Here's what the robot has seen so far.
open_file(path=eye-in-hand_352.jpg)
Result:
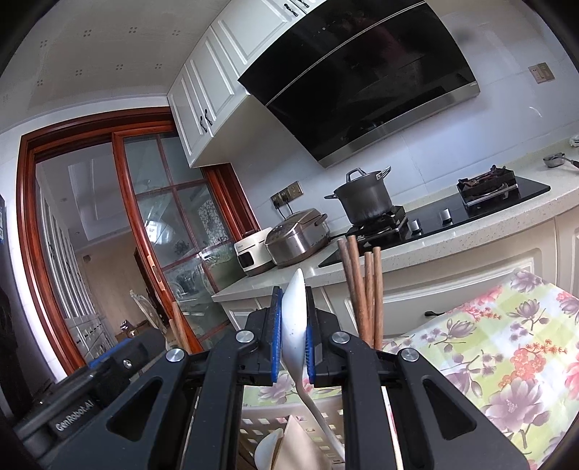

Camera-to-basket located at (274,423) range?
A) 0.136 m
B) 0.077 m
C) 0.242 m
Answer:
A) 0.136 m
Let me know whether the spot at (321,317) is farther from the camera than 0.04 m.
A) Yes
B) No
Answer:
A) Yes
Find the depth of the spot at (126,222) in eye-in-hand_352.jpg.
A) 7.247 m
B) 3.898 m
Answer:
B) 3.898 m
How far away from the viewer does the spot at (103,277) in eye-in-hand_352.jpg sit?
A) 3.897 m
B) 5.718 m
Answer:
A) 3.897 m
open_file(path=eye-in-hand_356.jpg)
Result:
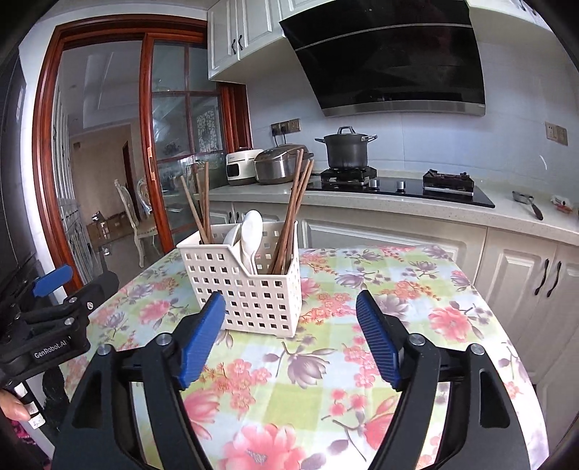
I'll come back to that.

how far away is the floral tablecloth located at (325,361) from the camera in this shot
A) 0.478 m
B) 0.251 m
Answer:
B) 0.251 m
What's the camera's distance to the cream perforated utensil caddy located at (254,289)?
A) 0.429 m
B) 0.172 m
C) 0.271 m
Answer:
C) 0.271 m
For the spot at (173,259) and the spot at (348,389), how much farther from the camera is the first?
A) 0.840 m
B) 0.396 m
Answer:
B) 0.396 m
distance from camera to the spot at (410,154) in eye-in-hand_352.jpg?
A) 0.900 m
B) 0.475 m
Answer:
A) 0.900 m
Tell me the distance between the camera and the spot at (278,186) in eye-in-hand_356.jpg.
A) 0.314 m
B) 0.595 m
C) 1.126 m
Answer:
C) 1.126 m
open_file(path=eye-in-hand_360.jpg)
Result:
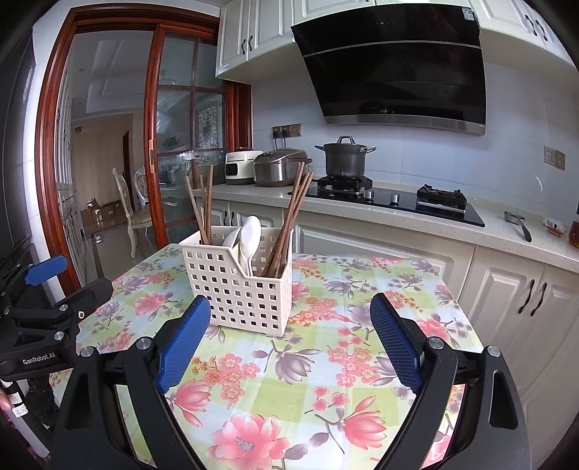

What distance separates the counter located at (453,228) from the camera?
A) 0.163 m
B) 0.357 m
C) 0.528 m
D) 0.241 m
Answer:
C) 0.528 m
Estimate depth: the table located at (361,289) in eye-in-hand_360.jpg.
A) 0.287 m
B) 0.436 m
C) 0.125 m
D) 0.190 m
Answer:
B) 0.436 m
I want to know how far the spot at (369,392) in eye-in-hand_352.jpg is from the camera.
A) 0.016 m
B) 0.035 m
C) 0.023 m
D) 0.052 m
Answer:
D) 0.052 m
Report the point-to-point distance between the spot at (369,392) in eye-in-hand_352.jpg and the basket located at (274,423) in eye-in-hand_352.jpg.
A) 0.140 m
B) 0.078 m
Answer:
A) 0.140 m
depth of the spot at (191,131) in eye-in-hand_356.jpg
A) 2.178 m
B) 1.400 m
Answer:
B) 1.400 m
